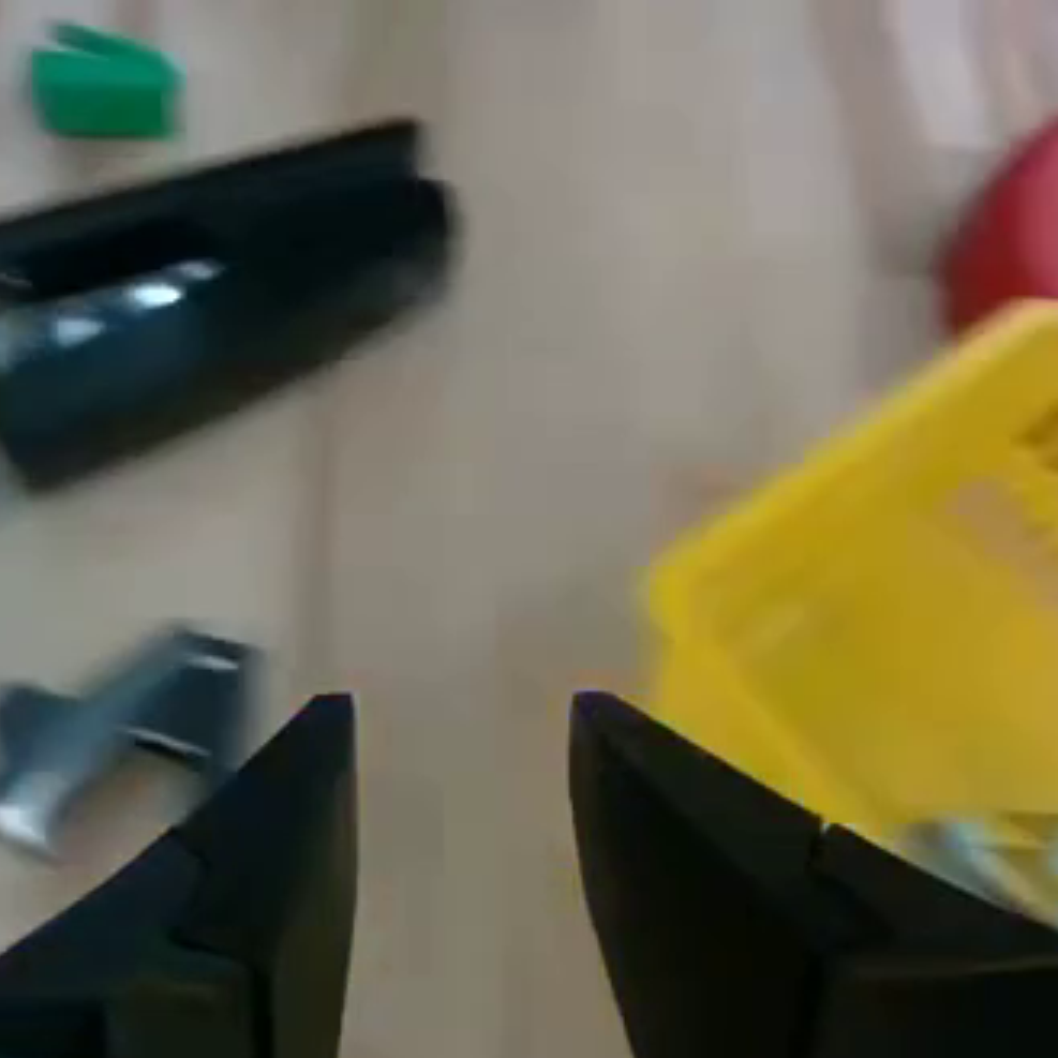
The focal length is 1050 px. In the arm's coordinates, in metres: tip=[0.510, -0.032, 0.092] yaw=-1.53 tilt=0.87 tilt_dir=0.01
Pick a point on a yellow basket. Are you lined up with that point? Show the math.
Yellow basket: at (1030, 612)
Spot straight below the gripper: (423, 930)
Error right in the image ≈ 0.133 m
Error up in the image ≈ 0.067 m
Image right, in the arm's axes = (cos(yaw), sin(yaw)) = (cos(-1.53), sin(-1.53)) = (0.041, -0.999)
Image up, in the arm's axes = (-sin(yaw), cos(yaw)) = (0.999, 0.041)
Move = error right × image right + error up × image up = 0.133 × (0.041, -0.999) + 0.067 × (0.999, 0.041) = (0.072, -0.130) m
New position = tip + move = (0.510, -0.032) + (0.072, -0.130) = (0.582, -0.162) m
Length of the move = √(0.072² + (-0.130)²) = 0.149 m
Lined up (within 0.02 m)? 0.149 ≥ 0.02, so no
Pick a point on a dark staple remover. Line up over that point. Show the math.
Dark staple remover: at (168, 705)
Spot straight below the gripper: (423, 930)
Error right in the image ≈ -0.049 m
Error up in the image ≈ 0.035 m
Image right, in the arm's axes = (cos(yaw), sin(yaw)) = (cos(-1.53), sin(-1.53)) = (0.041, -0.999)
Image up, in the arm's axes = (-sin(yaw), cos(yaw)) = (0.999, 0.041)
Move = error right × image right + error up × image up = -0.049 × (0.041, -0.999) + 0.035 × (0.999, 0.041) = (0.033, 0.050) m
New position = tip + move = (0.510, -0.032) + (0.033, 0.050) = (0.543, 0.018) m
Length of the move = √(0.033² + 0.050²) = 0.060 m
Lined up to begin with (within 0.02 m)? 0.060 ≥ 0.02, so no
